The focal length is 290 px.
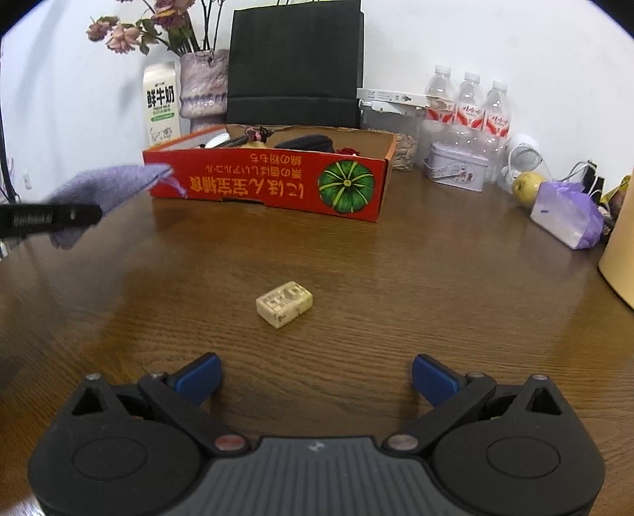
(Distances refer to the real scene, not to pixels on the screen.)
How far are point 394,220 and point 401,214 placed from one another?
0.87 inches

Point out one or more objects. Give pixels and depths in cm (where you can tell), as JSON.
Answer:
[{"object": "box", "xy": [269, 186], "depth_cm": 31.5}, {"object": "pouch", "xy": [107, 186], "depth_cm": 19.4}, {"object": "yellow jug", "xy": [622, 241]}, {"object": "small cream eraser-like block", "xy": [284, 304], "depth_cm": 18.4}, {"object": "pear", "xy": [524, 186], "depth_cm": 38.5}, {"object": "tin", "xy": [455, 166], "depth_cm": 43.6}]

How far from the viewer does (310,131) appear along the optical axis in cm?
47.0

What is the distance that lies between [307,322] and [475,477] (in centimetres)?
15.3

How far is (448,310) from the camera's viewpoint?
0.202 meters

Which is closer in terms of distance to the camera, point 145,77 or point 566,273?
point 566,273

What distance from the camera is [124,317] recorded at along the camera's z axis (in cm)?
18.2

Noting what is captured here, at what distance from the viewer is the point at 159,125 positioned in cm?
48.2

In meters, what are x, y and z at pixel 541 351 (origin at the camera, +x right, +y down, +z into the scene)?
(0.166, 0.049, 0.168)

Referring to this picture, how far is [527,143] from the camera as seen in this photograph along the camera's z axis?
1.377 feet

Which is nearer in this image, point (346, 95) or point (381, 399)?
point (381, 399)

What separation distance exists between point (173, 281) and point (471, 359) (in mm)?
225

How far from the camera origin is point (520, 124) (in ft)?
1.477

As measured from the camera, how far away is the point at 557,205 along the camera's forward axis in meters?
0.318

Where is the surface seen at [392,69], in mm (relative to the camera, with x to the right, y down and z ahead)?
(151, -441, 468)

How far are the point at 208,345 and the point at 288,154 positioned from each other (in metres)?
0.211

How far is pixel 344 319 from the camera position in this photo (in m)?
0.193

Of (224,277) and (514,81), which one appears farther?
(514,81)
